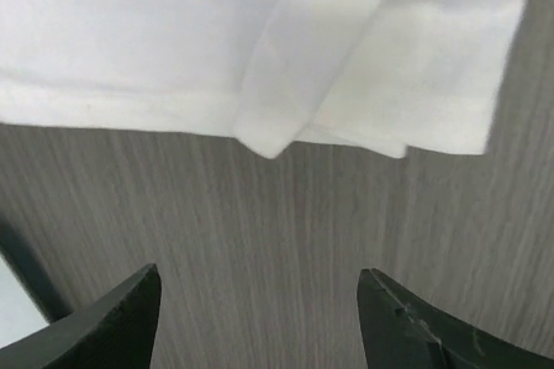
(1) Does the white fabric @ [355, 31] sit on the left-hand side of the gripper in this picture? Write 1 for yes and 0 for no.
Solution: 0
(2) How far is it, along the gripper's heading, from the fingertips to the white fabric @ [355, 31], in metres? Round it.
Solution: The white fabric @ [355, 31]: 0.06 m.
